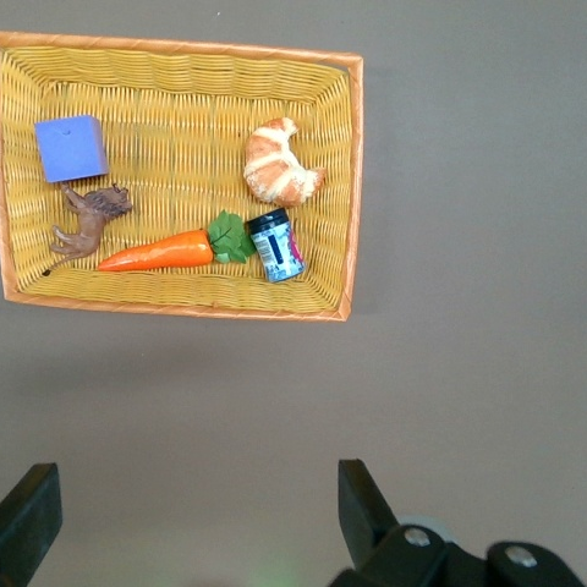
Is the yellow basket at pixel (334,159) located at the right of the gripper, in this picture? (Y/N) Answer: Y
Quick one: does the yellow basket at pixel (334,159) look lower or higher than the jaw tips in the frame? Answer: Higher
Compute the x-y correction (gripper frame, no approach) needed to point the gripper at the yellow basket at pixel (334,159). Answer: Right by 13.0 centimeters; up by 16.9 centimeters
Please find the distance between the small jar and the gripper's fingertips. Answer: 39.9 centimeters
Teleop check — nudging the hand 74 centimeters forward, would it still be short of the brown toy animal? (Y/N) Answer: N
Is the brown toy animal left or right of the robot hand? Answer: Left
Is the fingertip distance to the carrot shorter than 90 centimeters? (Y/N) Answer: Y
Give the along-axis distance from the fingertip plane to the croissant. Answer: 38.3 centimeters
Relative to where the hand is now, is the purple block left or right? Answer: Left
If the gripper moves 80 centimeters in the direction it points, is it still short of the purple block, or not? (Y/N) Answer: N
